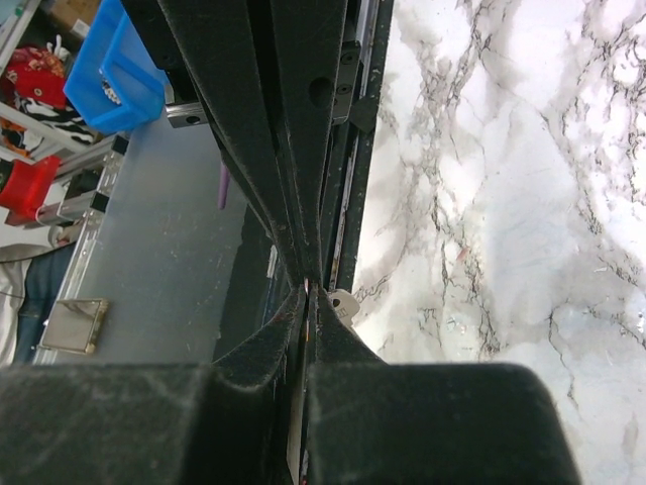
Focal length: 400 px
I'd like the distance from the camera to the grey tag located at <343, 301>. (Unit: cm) About 18.1 cm.
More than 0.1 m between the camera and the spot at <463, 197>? Yes.
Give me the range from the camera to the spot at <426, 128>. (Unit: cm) About 34.1 cm.
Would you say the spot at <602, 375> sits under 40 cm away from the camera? Yes.
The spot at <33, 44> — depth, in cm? About 173.2 cm.
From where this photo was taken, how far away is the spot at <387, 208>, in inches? About 13.3 in.
